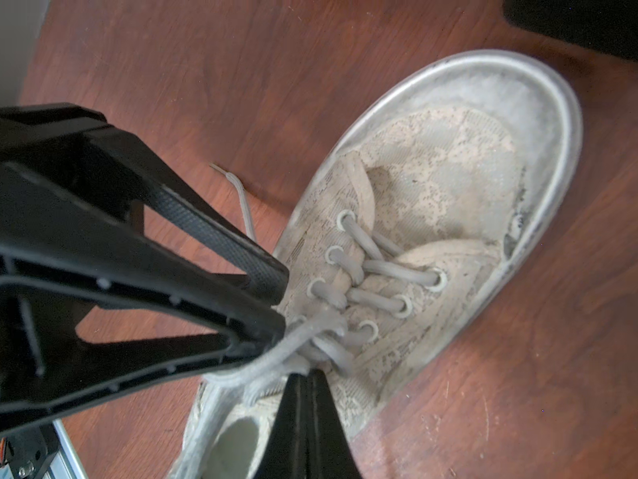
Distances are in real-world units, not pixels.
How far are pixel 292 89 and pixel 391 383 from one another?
16.8 centimetres

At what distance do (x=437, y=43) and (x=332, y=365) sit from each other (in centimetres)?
16.2

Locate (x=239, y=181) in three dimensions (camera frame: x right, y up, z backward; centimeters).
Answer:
(-5.7, 3.8, -18.8)

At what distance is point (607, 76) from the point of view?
124 millimetres

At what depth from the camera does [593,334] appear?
12.5cm

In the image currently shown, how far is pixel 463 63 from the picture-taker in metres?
0.101

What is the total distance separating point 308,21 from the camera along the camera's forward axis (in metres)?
0.174

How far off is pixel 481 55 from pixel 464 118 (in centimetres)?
2.0

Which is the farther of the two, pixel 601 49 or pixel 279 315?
pixel 601 49

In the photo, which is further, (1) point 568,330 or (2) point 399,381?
(1) point 568,330

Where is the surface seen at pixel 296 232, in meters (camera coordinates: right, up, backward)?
(-0.011, 0.003, -0.126)

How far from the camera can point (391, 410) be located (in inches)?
5.99

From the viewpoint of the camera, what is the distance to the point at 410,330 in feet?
0.346

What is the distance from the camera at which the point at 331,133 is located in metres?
0.167

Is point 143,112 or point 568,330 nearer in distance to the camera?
point 568,330

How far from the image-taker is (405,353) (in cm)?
10.5

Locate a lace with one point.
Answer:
[266, 363]

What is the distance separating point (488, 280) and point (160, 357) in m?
0.118
